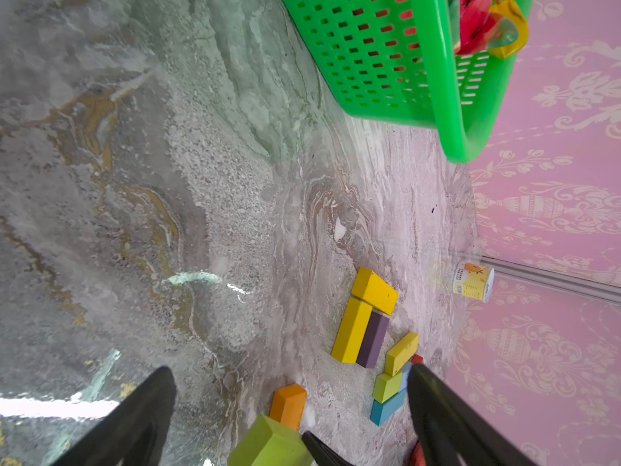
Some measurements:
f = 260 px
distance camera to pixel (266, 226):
7.1in
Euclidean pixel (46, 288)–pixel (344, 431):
13.6in
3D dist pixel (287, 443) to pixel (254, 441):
0.8in
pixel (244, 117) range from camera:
6.1in
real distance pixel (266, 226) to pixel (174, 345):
3.4in
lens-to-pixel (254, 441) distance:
5.9in
